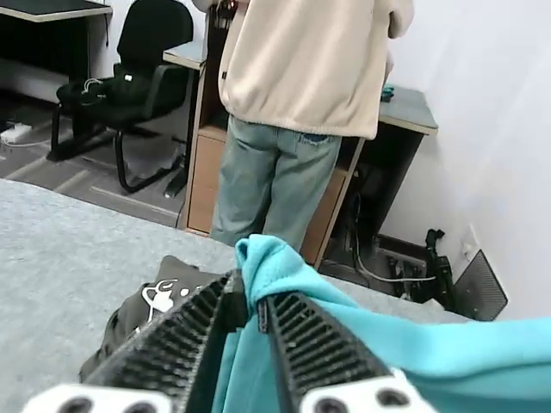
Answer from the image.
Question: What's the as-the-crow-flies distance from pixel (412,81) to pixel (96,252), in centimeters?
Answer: 148cm

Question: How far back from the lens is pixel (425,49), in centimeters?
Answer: 158cm

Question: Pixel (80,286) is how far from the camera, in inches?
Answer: 21in

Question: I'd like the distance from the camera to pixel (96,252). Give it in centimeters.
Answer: 58cm

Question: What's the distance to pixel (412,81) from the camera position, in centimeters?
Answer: 163cm

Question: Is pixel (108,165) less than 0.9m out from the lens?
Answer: no

